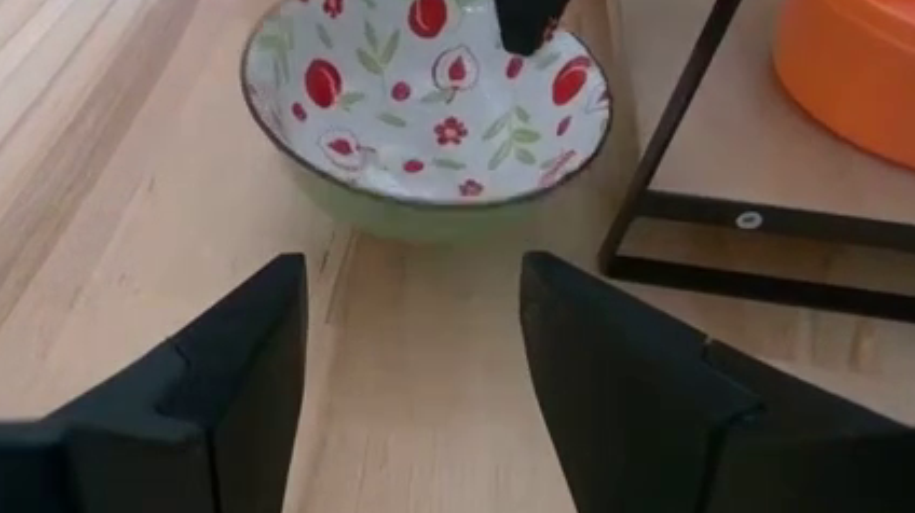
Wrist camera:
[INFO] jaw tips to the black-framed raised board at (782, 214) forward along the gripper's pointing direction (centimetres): 11
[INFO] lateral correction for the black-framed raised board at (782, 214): right
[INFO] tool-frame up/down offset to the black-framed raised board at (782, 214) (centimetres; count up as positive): -3
